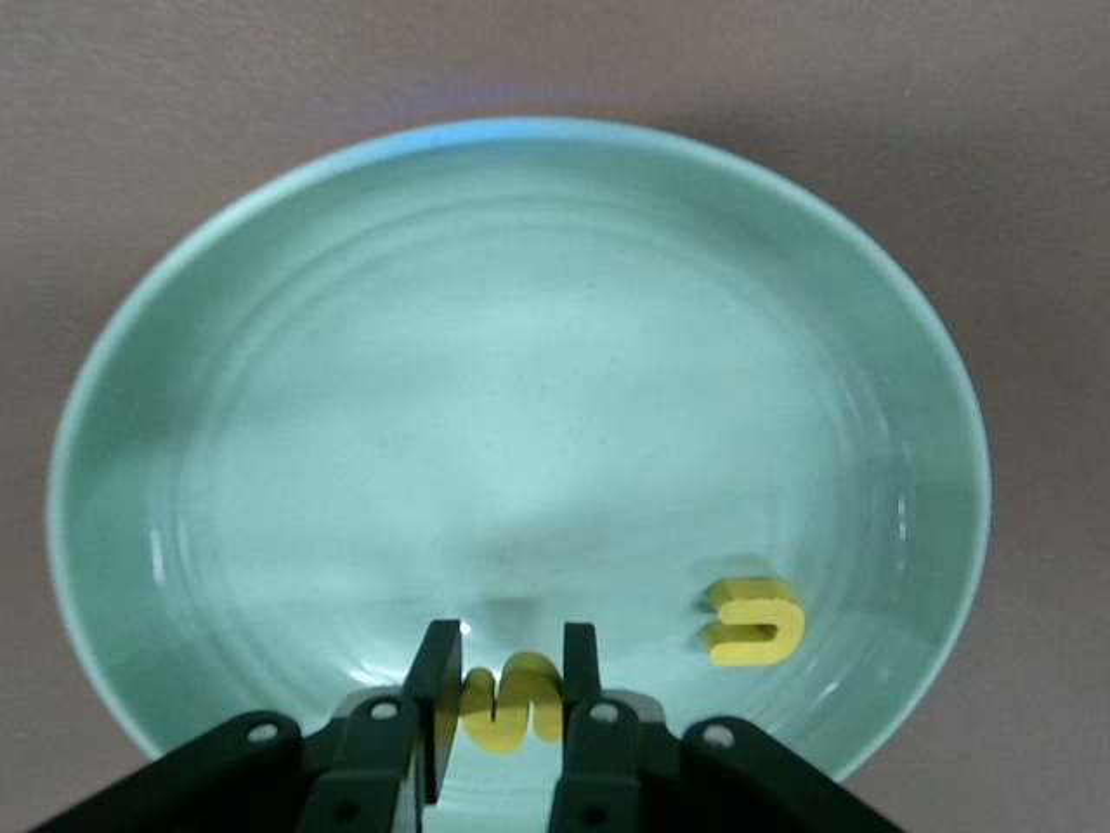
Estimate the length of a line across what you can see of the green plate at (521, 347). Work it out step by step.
Real size ~ 17.9 cm
Edge pixels: (62, 427), (987, 460)
Apparent size = sqrt((987 - 62)**2 + (460 - 427)**2) = 926 px
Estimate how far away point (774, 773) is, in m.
0.10
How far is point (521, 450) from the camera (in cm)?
15.5
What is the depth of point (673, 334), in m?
0.14
